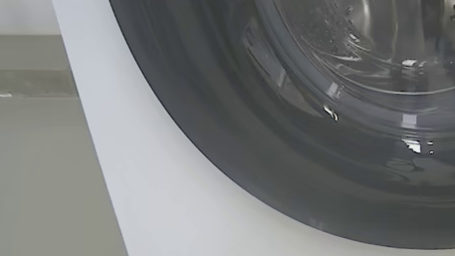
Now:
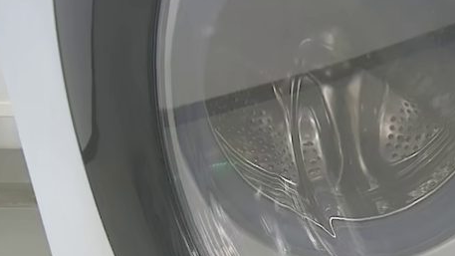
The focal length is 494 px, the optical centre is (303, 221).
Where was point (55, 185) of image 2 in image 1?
[86, 45]
